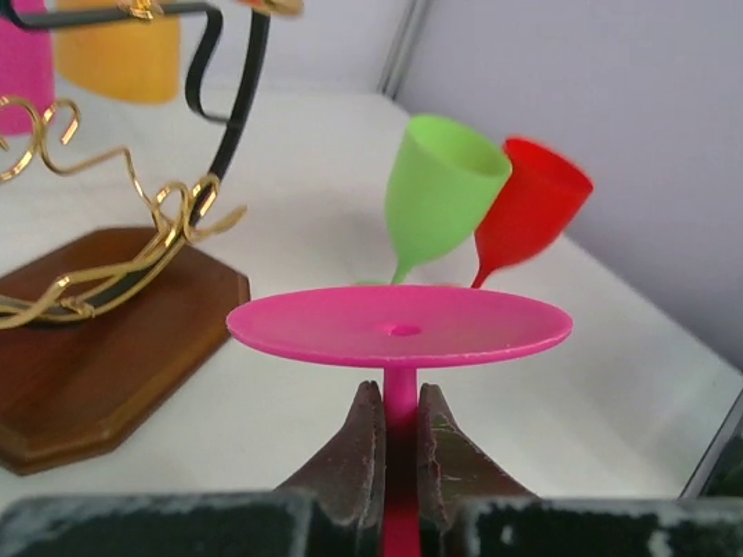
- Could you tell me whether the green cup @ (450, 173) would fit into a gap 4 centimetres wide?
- no
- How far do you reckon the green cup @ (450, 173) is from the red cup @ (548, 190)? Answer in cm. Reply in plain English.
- 9.1 centimetres
